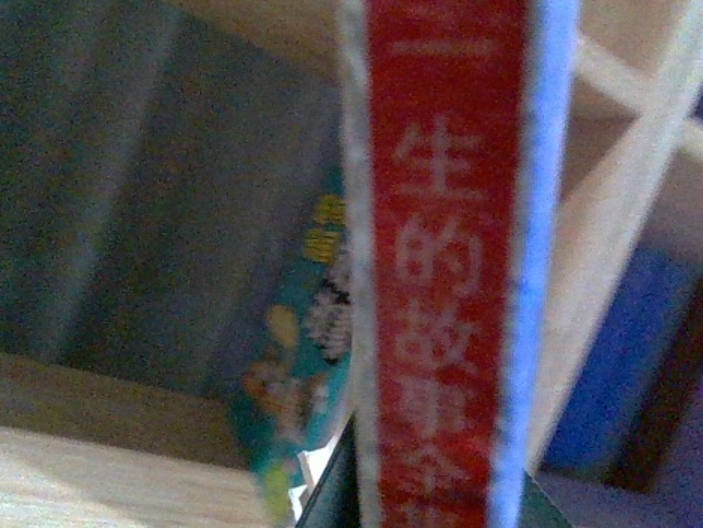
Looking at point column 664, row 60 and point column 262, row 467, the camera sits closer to point column 664, row 60.
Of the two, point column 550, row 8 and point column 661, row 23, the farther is point column 661, row 23.
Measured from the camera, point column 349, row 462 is 3.1 inches away.
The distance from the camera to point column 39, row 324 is 22.2 inches.
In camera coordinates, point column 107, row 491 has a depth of 14.9 inches.
